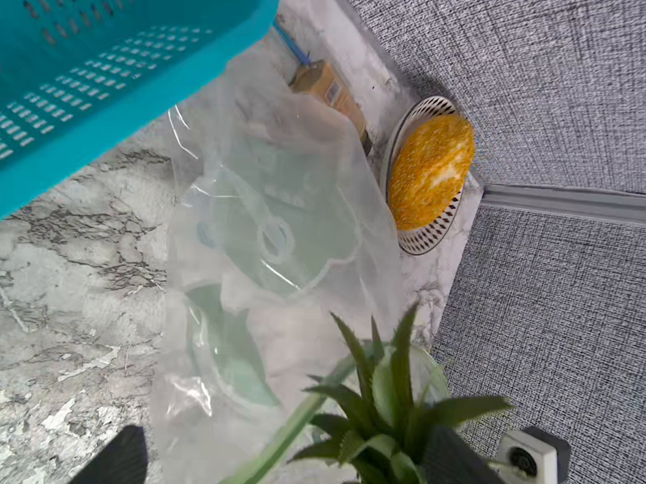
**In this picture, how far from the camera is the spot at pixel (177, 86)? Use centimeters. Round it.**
About 18 cm

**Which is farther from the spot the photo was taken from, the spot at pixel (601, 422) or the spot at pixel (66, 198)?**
The spot at pixel (601, 422)

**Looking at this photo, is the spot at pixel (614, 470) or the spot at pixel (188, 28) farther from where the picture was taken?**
The spot at pixel (614, 470)

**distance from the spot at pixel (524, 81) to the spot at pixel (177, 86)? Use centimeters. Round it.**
About 47 cm

